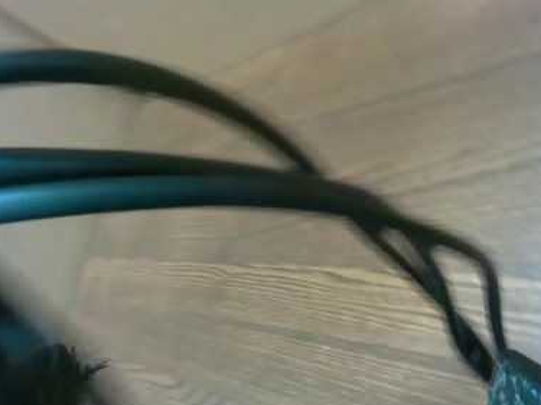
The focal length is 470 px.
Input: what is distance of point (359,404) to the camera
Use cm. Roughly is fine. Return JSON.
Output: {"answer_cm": 43}
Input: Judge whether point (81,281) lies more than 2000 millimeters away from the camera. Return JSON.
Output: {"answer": false}
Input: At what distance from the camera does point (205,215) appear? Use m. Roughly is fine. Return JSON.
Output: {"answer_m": 0.74}
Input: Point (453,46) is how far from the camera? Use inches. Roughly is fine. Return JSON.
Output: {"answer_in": 20}
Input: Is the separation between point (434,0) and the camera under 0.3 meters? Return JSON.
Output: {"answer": false}
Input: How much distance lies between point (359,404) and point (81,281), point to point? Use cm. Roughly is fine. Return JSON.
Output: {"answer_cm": 75}
